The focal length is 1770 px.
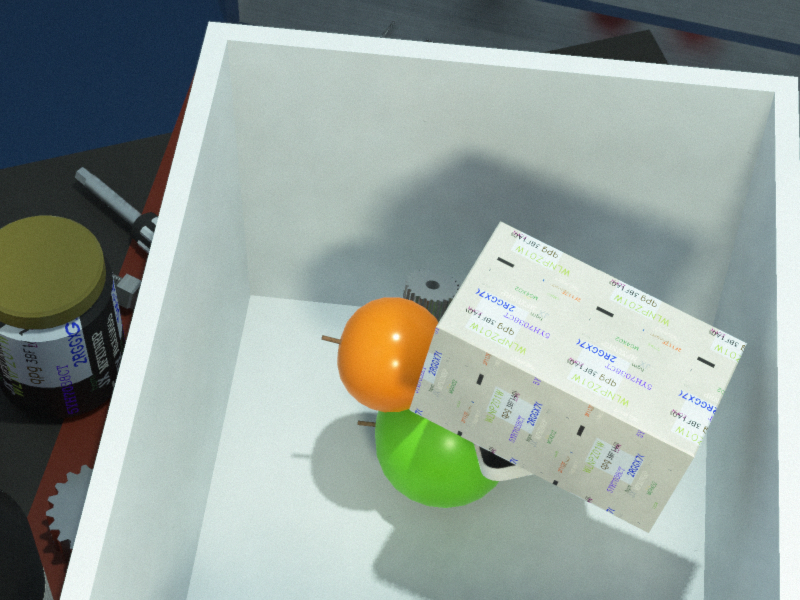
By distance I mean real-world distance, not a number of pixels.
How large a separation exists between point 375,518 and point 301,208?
0.179 m

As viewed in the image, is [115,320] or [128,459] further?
[115,320]

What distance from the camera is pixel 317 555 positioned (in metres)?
0.971

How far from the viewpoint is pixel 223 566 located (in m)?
0.966

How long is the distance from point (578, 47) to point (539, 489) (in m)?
0.353

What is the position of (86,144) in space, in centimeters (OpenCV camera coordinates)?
(-37.3, -18.5, 211.1)

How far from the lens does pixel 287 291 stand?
3.506ft

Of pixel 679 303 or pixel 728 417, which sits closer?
pixel 728 417

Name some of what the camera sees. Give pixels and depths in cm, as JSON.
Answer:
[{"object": "jar", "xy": [57, 318], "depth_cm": 94.9}]

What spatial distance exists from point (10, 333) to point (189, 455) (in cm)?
12.6

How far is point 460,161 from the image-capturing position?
955 mm

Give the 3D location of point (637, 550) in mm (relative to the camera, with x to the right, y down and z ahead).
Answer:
(131, 138, 976)

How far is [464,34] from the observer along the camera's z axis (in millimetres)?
2205

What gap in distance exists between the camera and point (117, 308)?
0.999 meters

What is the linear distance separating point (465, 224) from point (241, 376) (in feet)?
0.532

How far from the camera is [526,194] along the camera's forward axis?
97.1 centimetres

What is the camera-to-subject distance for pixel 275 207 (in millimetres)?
1006
